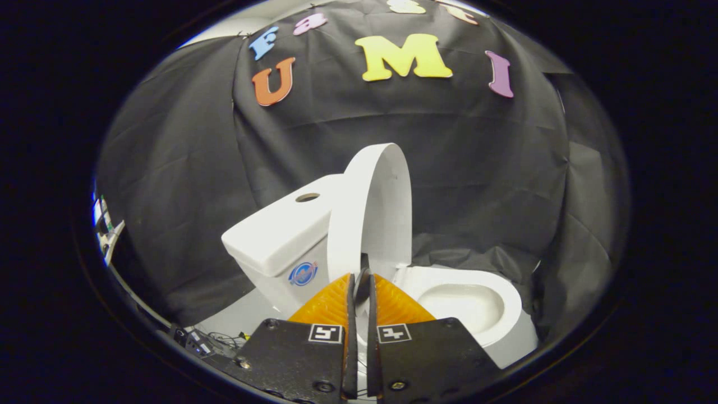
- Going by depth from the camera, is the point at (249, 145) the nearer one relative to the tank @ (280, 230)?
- No
